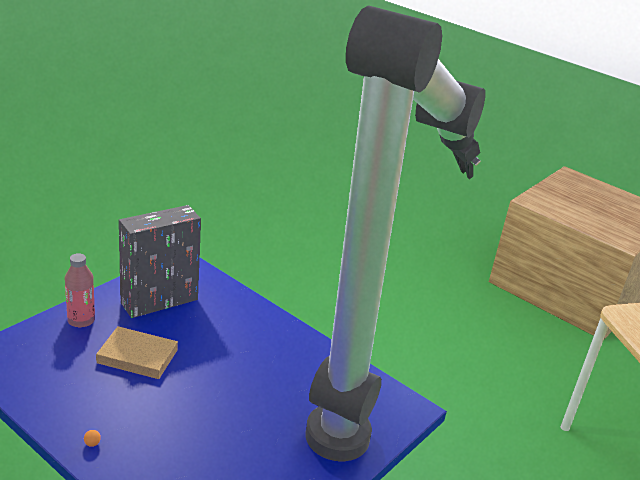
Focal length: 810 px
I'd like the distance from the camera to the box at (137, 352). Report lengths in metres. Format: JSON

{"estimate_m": 1.58}

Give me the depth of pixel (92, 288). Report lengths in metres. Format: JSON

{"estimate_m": 1.63}

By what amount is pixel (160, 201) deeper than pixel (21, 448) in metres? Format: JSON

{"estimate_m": 1.21}

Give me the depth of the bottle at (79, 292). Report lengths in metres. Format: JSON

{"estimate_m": 1.61}

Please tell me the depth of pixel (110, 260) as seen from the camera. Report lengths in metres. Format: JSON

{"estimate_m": 3.04}

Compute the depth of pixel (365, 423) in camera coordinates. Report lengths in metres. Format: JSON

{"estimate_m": 1.47}

